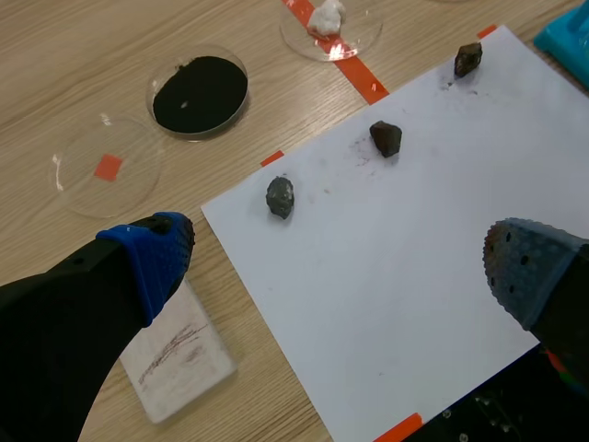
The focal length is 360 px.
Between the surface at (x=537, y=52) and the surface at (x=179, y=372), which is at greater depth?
the surface at (x=537, y=52)
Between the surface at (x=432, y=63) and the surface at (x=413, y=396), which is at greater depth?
the surface at (x=432, y=63)
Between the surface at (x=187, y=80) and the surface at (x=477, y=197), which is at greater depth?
the surface at (x=187, y=80)
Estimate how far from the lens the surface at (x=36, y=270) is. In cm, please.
27.0 centimeters
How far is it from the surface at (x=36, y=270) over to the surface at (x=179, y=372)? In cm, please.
14.2 centimeters
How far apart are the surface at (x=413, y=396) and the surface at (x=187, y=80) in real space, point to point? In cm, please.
29.9 centimeters
